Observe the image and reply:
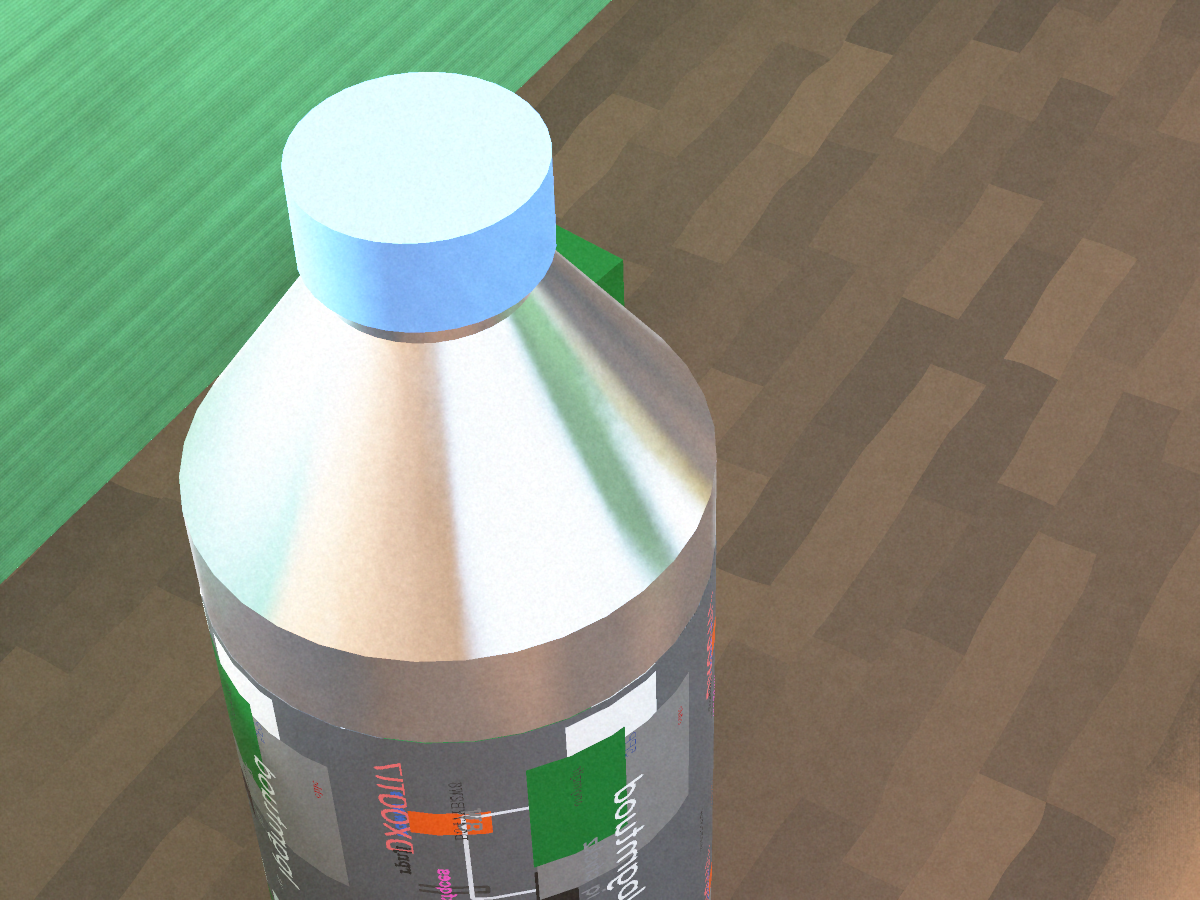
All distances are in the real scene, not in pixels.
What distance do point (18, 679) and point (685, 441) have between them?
172 mm

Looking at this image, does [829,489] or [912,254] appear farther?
[912,254]

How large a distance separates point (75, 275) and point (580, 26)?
167mm

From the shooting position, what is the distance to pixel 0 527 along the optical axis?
1.373ft

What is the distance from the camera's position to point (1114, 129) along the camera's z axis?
1.662 feet

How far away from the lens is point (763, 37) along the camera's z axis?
53.3 centimetres

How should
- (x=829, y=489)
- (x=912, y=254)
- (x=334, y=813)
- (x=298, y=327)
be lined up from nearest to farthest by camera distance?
(x=298, y=327) < (x=334, y=813) < (x=829, y=489) < (x=912, y=254)

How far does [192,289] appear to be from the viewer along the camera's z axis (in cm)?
44.2

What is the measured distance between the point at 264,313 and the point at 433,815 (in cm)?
19.4

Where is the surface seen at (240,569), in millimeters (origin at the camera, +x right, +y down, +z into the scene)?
(-43, 14, 278)

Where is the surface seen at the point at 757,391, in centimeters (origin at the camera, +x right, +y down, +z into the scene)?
(3.1, -1.1, 45.4)

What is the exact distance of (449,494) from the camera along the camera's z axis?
26.6cm

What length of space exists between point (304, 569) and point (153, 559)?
16.3cm

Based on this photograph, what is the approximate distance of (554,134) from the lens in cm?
51.1

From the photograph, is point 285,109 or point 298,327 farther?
point 285,109

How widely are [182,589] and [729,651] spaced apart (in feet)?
0.326

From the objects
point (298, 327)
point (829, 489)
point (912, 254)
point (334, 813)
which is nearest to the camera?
point (298, 327)

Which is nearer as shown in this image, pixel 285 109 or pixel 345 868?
pixel 345 868

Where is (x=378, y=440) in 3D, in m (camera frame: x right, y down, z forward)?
(-0.025, -0.001, 0.266)

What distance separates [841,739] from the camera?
39.6 centimetres

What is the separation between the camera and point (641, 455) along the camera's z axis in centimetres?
27.8

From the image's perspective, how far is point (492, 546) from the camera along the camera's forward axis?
26.8 centimetres

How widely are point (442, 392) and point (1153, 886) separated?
6.74 inches
